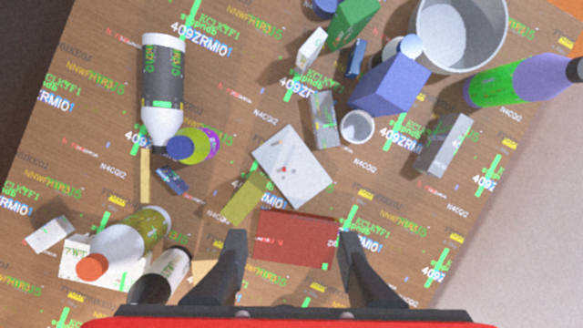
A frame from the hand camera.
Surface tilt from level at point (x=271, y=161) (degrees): 0
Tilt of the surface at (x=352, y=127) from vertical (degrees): 90
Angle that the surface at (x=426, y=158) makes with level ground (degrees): 90
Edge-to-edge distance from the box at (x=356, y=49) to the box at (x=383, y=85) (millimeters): 12
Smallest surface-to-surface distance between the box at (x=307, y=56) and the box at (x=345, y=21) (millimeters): 27
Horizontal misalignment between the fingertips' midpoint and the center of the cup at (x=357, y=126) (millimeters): 134
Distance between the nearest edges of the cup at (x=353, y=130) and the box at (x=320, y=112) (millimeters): 5
